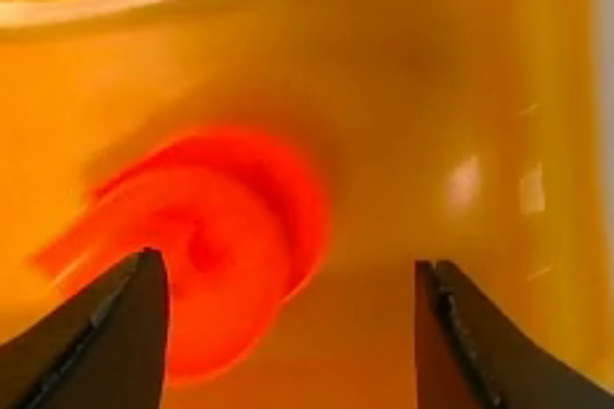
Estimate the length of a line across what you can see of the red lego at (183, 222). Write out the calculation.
Real size ≈ 4.6 cm
Edge pixels: (124, 170), (280, 307)
Size in the image = sqrt((280 - 124)^2 + (307 - 170)^2) = 208 px
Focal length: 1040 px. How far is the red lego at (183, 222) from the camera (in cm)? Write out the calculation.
Distance from the camera = focal length * real size / size in the image = 1040 * 4.6 / 208 = 23.0 cm
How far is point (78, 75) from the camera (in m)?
0.247
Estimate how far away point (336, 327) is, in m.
0.265
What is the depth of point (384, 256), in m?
0.261
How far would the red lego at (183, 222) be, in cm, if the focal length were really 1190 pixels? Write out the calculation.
Distance from the camera = focal length * real size / size in the image = 1190 * 4.6 / 208 = 26.3 cm
